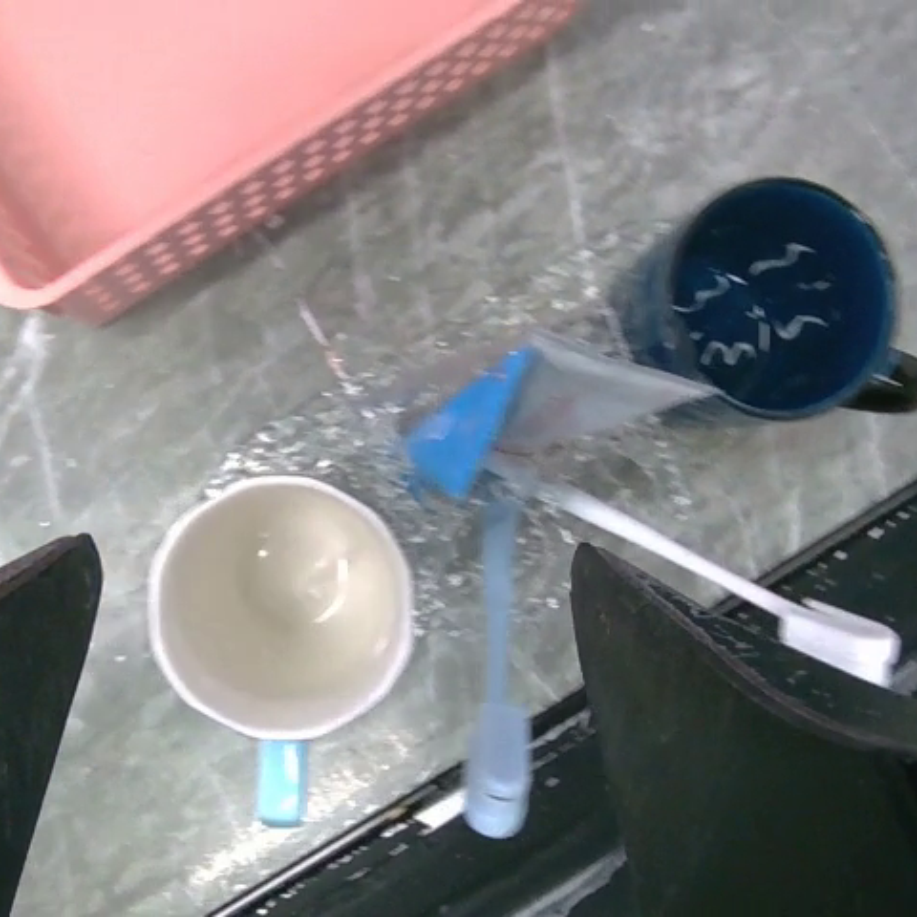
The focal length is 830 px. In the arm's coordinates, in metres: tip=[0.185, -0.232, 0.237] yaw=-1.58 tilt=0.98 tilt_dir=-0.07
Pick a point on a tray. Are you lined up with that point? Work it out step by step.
Tray: at (107, 128)
Where the gripper would land if it went straight down: (311, 546)
Error right in the image ~ -0.096 m
Error up in the image ~ 0.188 m
Image right, in the arm's axes = (cos(yaw), sin(yaw)) = (cos(-1.58), sin(-1.58)) = (-0.009, -1.000)
Image up, in the arm's axes = (-sin(yaw), cos(yaw)) = (1.000, -0.009)
Move = error right * image right + error up * image up = -0.096 * (-0.009, -1.000) + 0.188 * (1.000, -0.009) = (0.189, 0.094) m
Goal = tip + move = (0.185, -0.232) + (0.189, 0.094) = (0.374, -0.138) m
Length of the move = sqrt(0.189**2 + 0.094**2) = 0.211 m
Lined up (within 0.02 m)? 0.211 >= 0.02, so no
